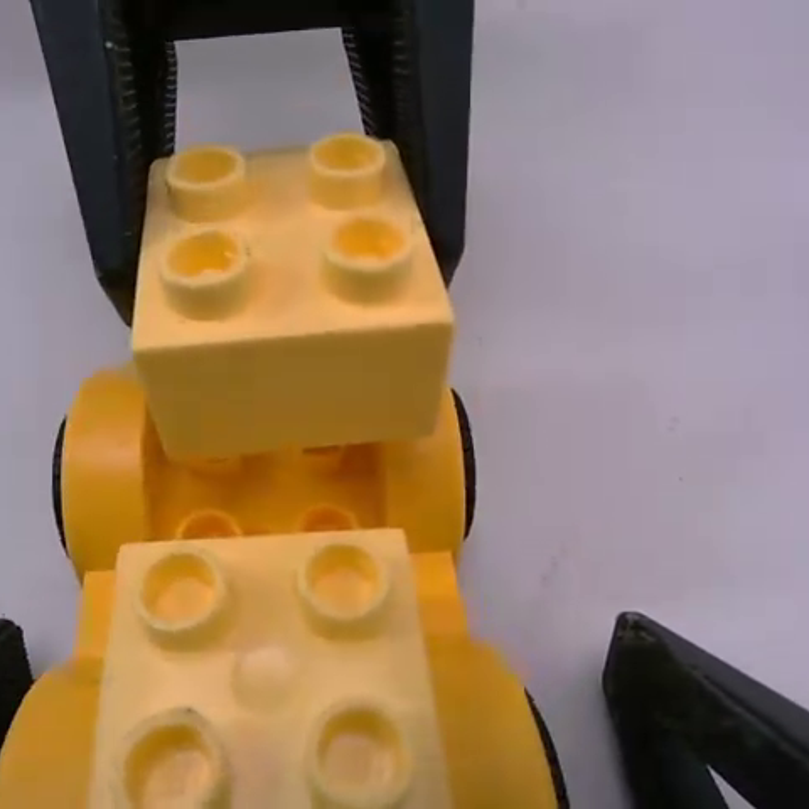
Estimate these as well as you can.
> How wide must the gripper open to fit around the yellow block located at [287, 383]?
I'd put it at 3.2 cm.
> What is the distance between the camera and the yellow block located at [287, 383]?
The yellow block located at [287, 383] sits about 7.0 cm away.
